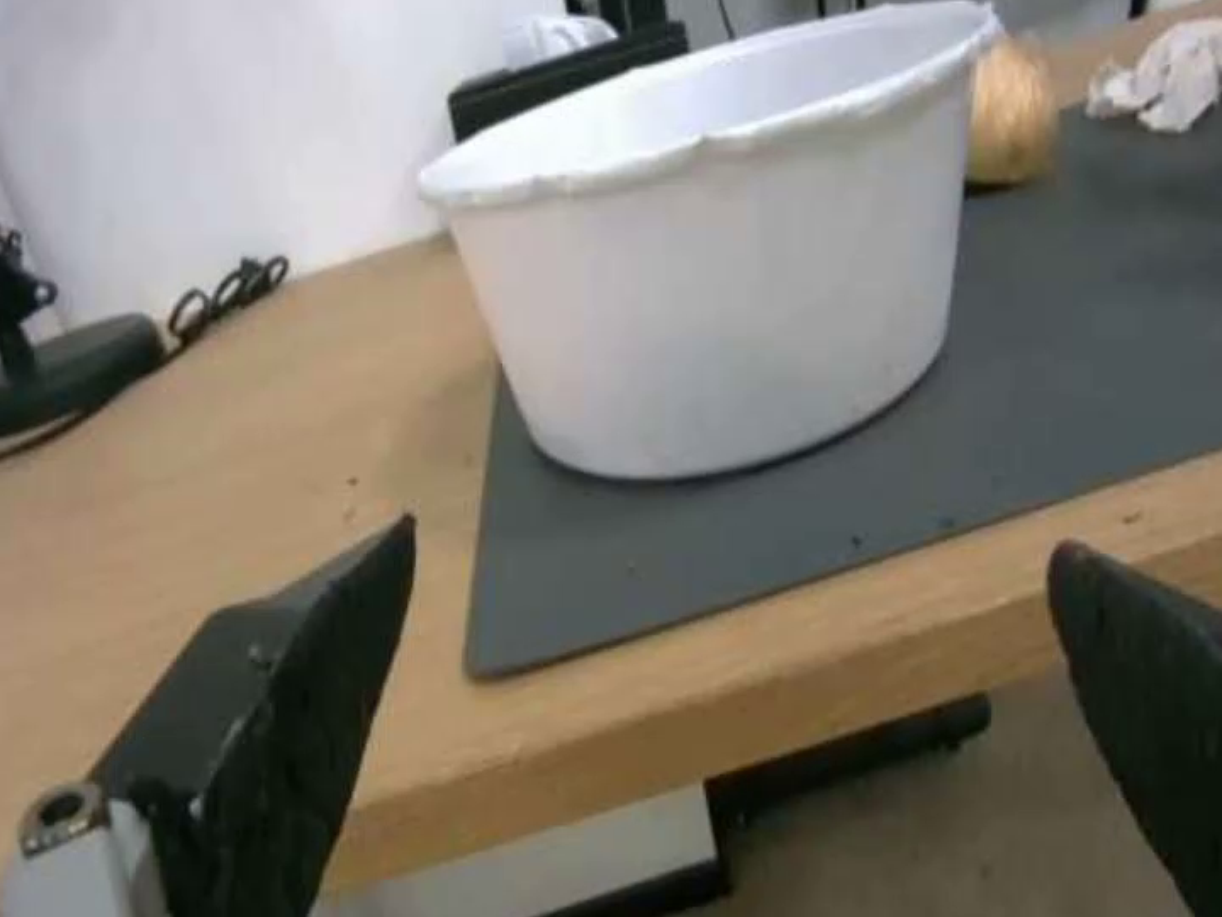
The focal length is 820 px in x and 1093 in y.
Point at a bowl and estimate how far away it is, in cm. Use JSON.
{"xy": [717, 277], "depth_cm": 25.6}
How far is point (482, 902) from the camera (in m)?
1.15
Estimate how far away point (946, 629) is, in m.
0.22
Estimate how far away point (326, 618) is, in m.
0.10
